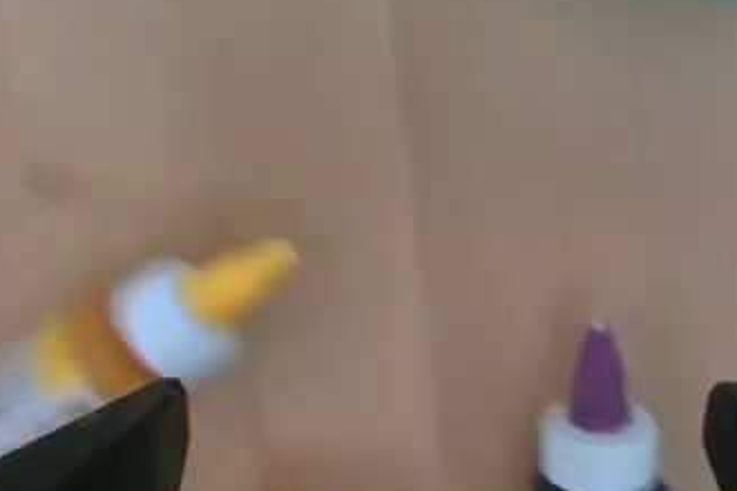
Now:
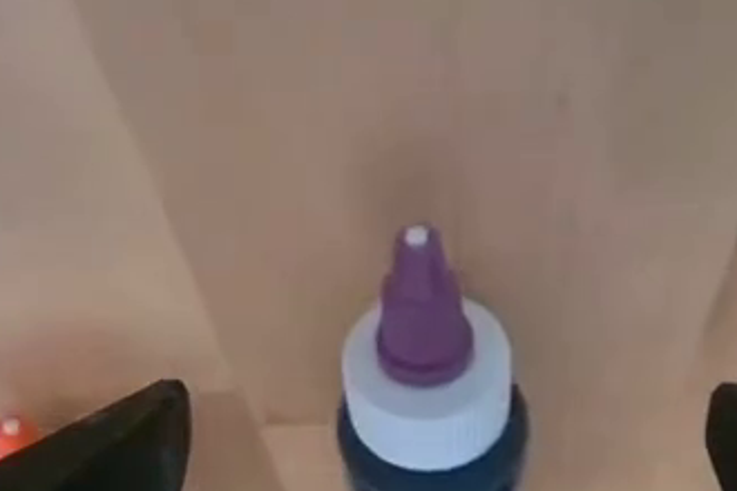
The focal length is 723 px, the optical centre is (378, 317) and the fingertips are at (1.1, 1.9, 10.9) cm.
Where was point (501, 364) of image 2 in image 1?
[649, 433]
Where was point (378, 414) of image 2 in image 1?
[568, 444]
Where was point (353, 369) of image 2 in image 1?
[550, 423]
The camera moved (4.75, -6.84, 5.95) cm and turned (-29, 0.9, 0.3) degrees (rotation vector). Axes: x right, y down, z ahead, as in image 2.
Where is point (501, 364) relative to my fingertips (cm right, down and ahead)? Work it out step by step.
In image 1: (649, 433)
Lens distortion: small
With the camera's turn undone = (649, 433) rotated by (29, -0.9, -0.3) degrees = (649, 54)
Shift in y = 54 − 364 = -310 px
Pixels from centre = 54 − 317 = -263 px
Depth = (focal length × move down − pixels from centre × move ahead) / shift = (723 × (-6.84) − (-263) × 5.95) / (-310) = (-4945.32 − (-1564.85)) / (-310) = -3380.47 / (-310) = 10.9 cm
Right of the camera = (x − centre x) × depth / focal length = (501 − 378) × 10.9 / 723 = 1.9 cm
Down from the camera = (y − centre y) × depth / focal length = (364 − 317) × 10.9 / 723 = 0.7 cm
From the fingertips = (right, down, depth) − fingertips = (1.9, 0.7, 10.9) − (1.1, 1.9, 10.9) = (0.8, -1.2, 0.0) cm
If I closed now, would that point be between the fingertips? maybe
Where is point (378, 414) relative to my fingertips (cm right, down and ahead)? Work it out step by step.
In image 1: (568, 444)
Lens distortion: small
With the camera's turn undone = (568, 444) rotated by (29, -0.9, -0.3) degrees = (563, 67)
Shift in y = 67 − 414 = -347 px
Pixels from centre = 67 − 317 = -250 px
Depth = (focal length × move down − pixels from centre × move ahead) / shift = (723 × (-6.84) − (-250) × 5.95) / (-347) = (-4945.32 − (-1487.5)) / (-347) = -3457.82 / (-347) = 10.0 cm
Right of the camera = (x − centre x) × depth / focal length = (378 − 378) × 10.0 / 723 = 0.0 cm
Down from the camera = (y − centre y) × depth / focal length = (414 − 317) × 10.0 / 723 = 1.3 cm
From the fingertips = (right, down, depth) − fingertips = (0.0, 1.3, 10.0) − (1.1, 1.9, 10.9) = (-1.1, -0.6, -0.9) cm
If I closed now, would that point be between the fingertips? yes
